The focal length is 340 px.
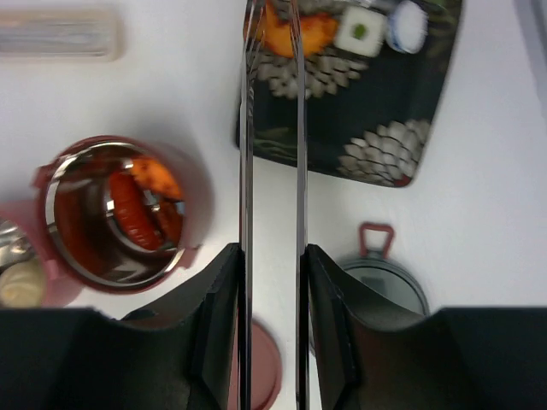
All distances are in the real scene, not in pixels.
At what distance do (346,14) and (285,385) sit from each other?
41.2 centimetres

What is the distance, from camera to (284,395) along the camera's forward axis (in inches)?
16.08

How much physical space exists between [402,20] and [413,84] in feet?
0.192

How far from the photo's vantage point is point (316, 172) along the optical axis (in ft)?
1.193

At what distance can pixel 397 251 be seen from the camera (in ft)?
1.208

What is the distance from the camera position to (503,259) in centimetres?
35.9

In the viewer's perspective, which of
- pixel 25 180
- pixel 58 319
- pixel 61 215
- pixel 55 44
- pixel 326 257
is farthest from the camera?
pixel 25 180

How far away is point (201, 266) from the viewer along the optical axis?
39.4 cm

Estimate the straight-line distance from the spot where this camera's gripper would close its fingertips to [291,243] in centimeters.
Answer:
23.1

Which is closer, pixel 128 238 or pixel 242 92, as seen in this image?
pixel 242 92

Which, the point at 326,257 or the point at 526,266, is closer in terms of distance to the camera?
the point at 326,257

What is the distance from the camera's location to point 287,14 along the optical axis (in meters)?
0.320

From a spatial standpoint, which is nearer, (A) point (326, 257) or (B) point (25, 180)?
(A) point (326, 257)

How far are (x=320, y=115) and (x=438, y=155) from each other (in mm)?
130

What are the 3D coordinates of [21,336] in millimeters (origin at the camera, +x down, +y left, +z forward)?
(13, 25, 33)

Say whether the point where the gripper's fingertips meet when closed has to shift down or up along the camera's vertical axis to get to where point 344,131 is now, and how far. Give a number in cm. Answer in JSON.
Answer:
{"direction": "up", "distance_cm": 9.9}

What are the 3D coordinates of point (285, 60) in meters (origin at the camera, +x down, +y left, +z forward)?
(-0.151, -0.009, 0.340)

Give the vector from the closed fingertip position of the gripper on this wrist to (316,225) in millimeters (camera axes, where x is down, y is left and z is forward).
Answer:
(-1, -46, 224)

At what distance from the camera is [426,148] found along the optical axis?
349 mm

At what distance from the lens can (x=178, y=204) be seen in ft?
1.214

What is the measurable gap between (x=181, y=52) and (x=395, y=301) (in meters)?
0.356

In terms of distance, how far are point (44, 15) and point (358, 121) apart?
350mm

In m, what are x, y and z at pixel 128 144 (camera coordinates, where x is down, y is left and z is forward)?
(-0.055, 0.128, 0.288)

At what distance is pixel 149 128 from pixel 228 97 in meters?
0.096

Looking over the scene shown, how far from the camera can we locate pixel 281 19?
319 millimetres

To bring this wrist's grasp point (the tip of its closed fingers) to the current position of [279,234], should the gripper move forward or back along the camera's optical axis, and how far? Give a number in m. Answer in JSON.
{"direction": "forward", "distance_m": 0.229}

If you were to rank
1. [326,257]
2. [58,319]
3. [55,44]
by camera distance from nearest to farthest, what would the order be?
1. [58,319]
2. [326,257]
3. [55,44]
